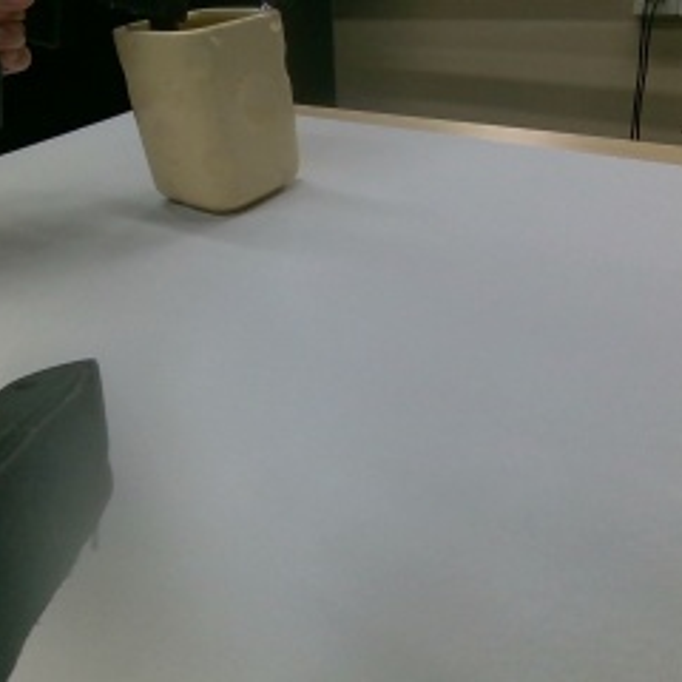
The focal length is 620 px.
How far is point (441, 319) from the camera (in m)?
0.273
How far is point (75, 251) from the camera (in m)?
0.373
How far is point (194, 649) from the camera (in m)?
0.160
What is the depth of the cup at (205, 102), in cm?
38.6
